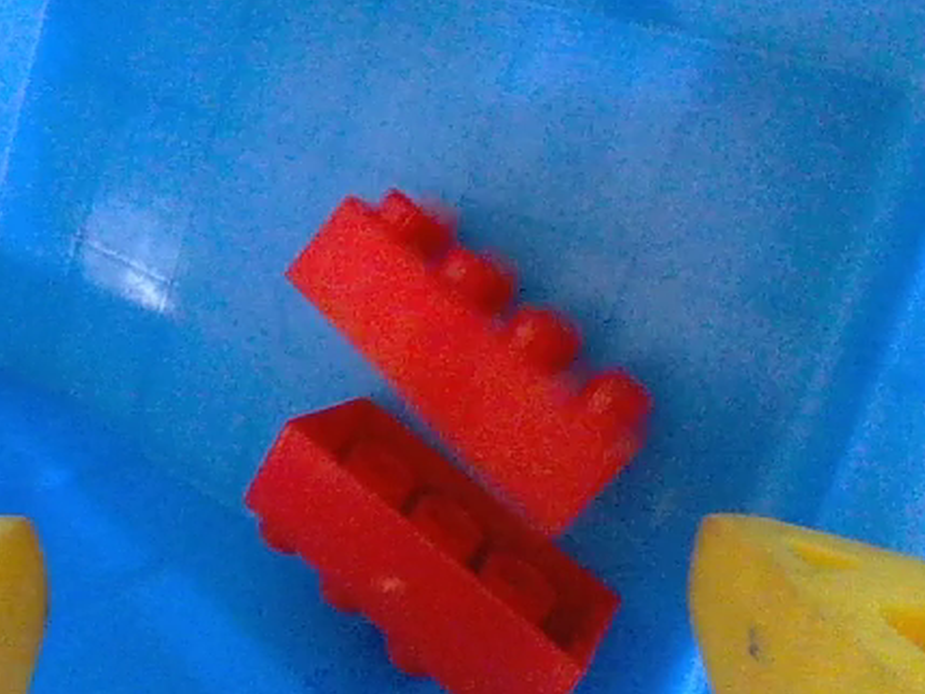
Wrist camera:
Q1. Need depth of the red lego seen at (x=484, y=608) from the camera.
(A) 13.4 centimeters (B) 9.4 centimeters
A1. (A)

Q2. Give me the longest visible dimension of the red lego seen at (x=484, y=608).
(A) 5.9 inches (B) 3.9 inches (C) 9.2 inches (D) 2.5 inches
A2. (D)

